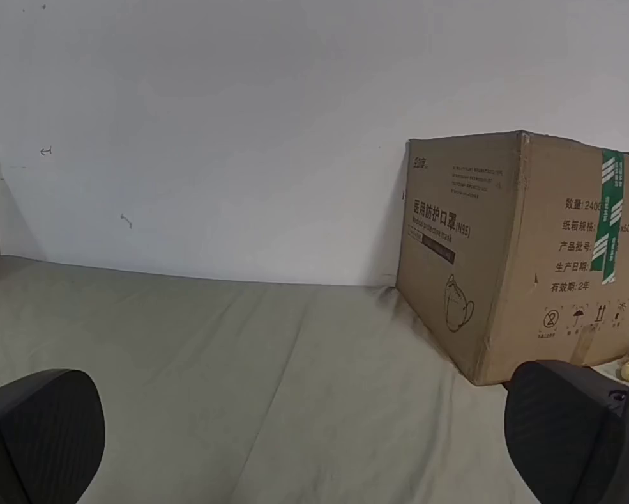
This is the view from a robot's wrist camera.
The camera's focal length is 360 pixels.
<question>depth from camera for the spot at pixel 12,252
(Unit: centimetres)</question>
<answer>109.0 cm.</answer>
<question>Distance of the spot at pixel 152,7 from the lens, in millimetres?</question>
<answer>931 mm.</answer>
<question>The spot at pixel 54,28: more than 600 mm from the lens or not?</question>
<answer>Yep.</answer>
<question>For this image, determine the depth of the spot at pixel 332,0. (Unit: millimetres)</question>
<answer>988 mm.</answer>
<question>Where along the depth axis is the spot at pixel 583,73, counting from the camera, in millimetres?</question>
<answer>1121 mm.</answer>
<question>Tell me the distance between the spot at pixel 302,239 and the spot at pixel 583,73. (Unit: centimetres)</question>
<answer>135.1 cm.</answer>
